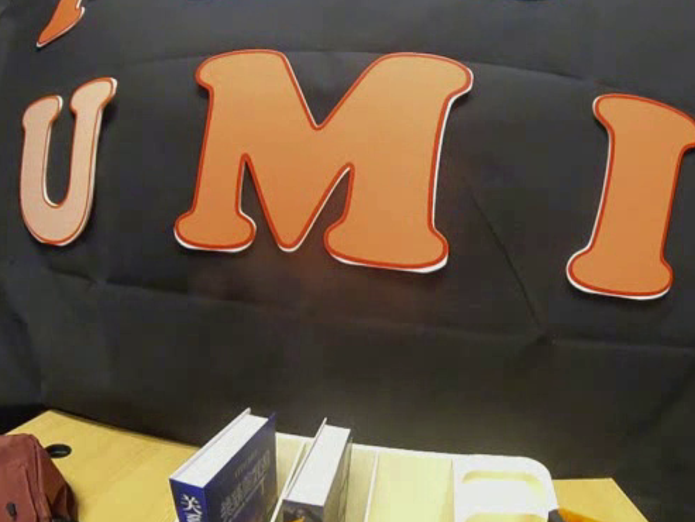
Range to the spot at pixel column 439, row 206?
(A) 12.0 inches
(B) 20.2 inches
(B) 20.2 inches
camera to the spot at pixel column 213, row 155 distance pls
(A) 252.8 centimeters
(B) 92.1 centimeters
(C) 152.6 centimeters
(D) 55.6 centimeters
(D) 55.6 centimeters
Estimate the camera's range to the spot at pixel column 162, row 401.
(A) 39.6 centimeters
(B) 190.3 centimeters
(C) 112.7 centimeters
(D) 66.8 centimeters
(D) 66.8 centimeters
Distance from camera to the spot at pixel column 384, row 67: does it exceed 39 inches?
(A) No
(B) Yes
(A) No
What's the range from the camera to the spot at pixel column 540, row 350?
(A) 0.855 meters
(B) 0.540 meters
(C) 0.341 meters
(B) 0.540 meters
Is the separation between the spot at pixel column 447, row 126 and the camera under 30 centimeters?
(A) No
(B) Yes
(A) No
